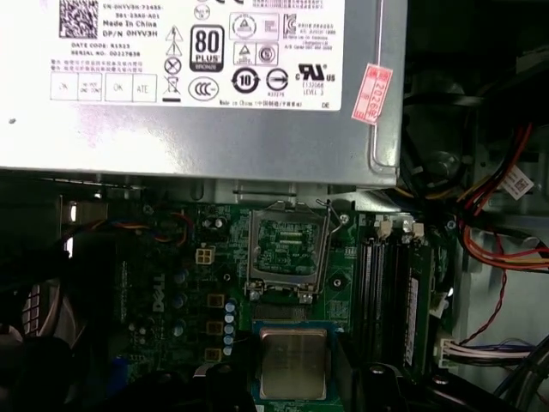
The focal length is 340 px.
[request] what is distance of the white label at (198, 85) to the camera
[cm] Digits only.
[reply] 8.8
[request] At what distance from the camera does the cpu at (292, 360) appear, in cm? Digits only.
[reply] 15.1
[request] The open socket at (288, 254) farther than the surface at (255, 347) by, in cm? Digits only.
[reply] 8.3
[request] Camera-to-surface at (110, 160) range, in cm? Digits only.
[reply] 8.9
